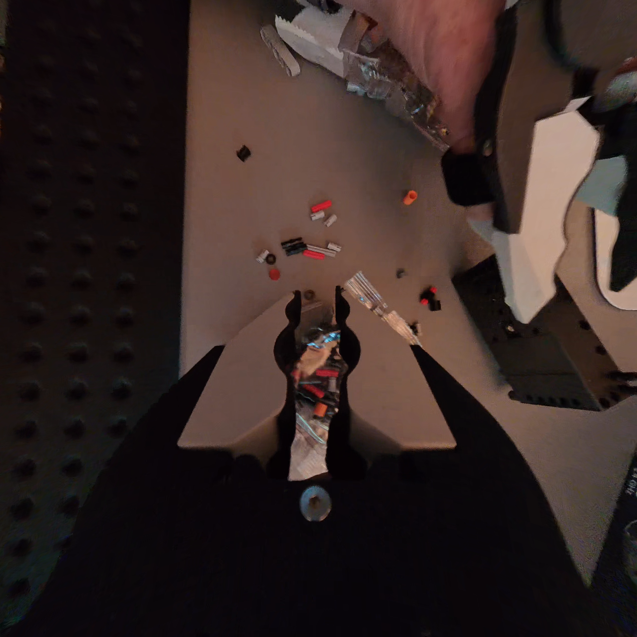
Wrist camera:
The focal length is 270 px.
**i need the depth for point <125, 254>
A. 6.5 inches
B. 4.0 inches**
A

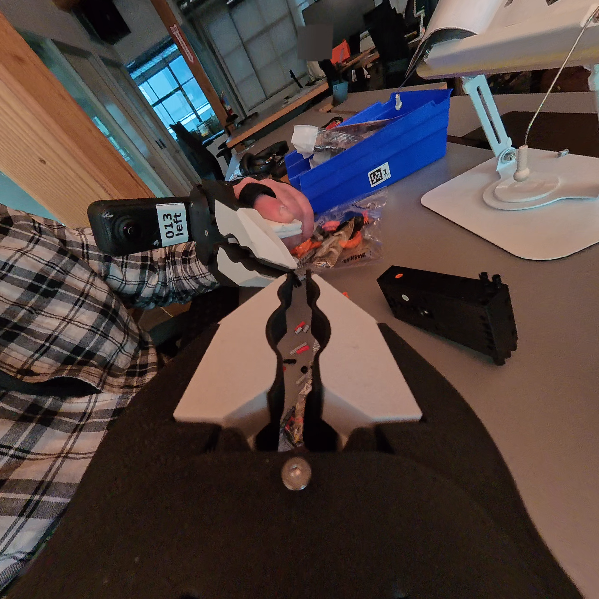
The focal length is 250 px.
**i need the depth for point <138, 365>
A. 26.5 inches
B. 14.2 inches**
B

